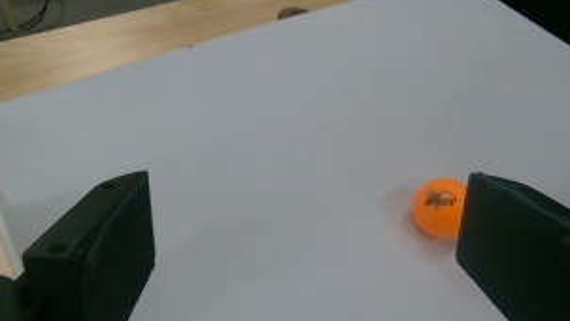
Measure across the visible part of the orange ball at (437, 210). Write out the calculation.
Actual size ≈ 3.7 cm
Edge pixels: (433, 234), (443, 178)
Size in the image = √((443 − 433)² + (234 − 178)²) = 57 px
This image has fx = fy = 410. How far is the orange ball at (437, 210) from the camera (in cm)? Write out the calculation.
Distance = focal length × actual size ÷ size in the image = 410 × 3.7 ÷ 57 = 26.6 cm
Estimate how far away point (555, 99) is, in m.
0.404
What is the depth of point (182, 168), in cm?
29.2
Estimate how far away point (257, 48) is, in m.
0.386
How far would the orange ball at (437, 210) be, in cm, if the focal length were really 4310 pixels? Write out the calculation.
Distance = focal length × actual size ÷ size in the image = 4310 × 3.7 ÷ 57 = 279.8 cm
